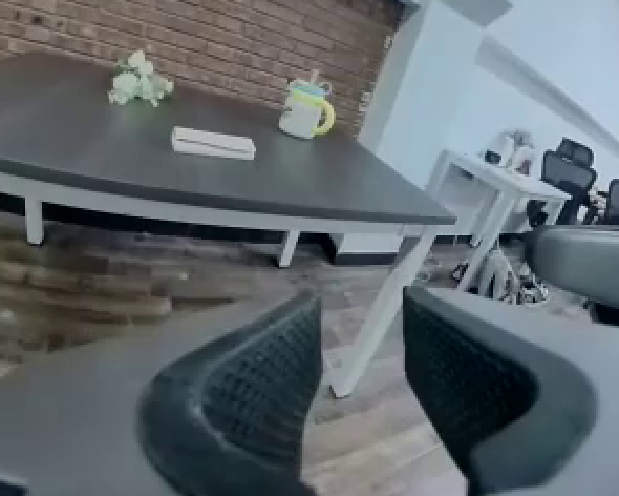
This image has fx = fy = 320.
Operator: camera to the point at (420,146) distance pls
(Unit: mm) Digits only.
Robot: 1484
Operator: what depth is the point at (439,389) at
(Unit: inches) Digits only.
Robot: 4
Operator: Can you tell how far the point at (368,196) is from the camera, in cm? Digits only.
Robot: 69
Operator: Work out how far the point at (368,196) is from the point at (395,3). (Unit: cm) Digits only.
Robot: 116
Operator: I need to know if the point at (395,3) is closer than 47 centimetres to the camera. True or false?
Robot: False.
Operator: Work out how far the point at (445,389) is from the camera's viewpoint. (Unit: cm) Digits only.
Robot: 9
